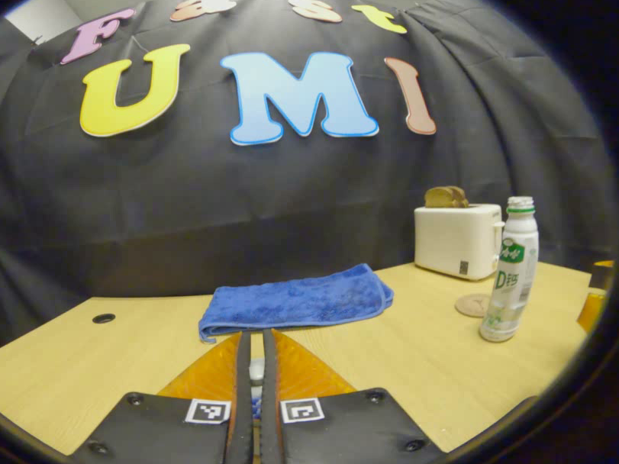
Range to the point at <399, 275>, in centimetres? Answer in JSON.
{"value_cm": 60.4}
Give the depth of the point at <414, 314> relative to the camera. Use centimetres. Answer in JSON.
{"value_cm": 39.9}
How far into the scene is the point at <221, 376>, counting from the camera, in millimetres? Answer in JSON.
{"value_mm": 71}
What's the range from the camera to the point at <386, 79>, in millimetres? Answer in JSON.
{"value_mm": 626}
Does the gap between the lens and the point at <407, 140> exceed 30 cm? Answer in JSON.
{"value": true}
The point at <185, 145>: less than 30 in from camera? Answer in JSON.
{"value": true}
